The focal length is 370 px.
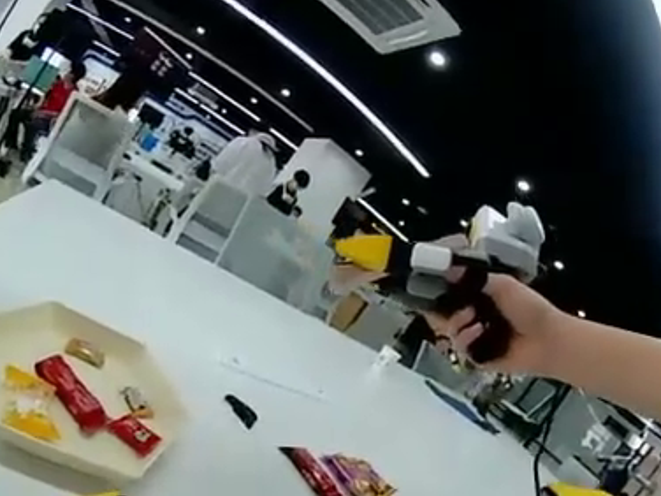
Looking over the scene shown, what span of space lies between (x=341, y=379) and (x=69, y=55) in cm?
372.3

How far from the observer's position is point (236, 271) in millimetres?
1199

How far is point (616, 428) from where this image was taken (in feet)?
13.17

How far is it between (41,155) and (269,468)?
2016 mm

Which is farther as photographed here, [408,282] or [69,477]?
[408,282]

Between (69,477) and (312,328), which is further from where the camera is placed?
(312,328)

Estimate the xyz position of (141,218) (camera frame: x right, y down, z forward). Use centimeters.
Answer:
(-140.3, -27.0, 252.8)

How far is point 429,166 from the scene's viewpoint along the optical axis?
16.061 ft

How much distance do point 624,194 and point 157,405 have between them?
3.81 metres

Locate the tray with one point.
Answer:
[2, 345]

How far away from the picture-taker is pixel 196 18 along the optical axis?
4371 mm

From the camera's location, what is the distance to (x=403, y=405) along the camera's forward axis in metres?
0.96

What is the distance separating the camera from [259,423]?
0.43 m

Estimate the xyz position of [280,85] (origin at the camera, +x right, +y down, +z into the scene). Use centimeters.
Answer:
(-76.8, -261.5, 546.5)

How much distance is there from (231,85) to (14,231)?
20.227 ft

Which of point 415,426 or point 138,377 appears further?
point 415,426

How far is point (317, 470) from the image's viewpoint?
0.38 metres

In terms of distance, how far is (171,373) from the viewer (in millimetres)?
405
